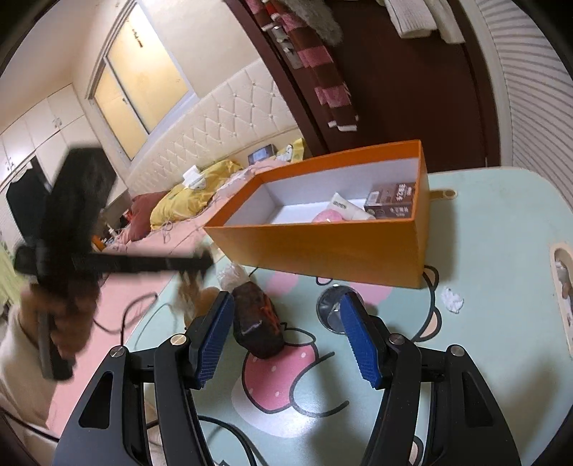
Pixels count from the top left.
Q1. What's the length of the vector from the spot at column 238, row 113 to the spot at column 166, row 358 in inches? Leave out the unit.
A1. 40.3

Q2. Which is at a greater distance from the camera, the spot at column 121, row 159 or the spot at column 375, row 155?
A2. spot at column 121, row 159

Q3. How much deeper does the spot at column 238, row 113 sit in the image than the spot at column 307, row 323 in inches? Leave out the unit.
A3. 27.2

Q4. Hey, which is nearer the camera, the spot at column 166, row 358 or the spot at column 170, row 116?
A4. spot at column 166, row 358

Q5. The spot at column 121, row 159 is how far from the spot at column 345, row 245 in inches? Leave out the unit.
A5. 82.7

Q6. How far would I have to move to get from the spot at column 375, row 155 to the spot at column 307, row 323 in a straight line in inches? Leave out the unit.
A6. 7.3

Q7. Where along the depth axis is the spot at column 345, row 245, counting from the camera in inches? Leave out the unit.
A7. 6.2

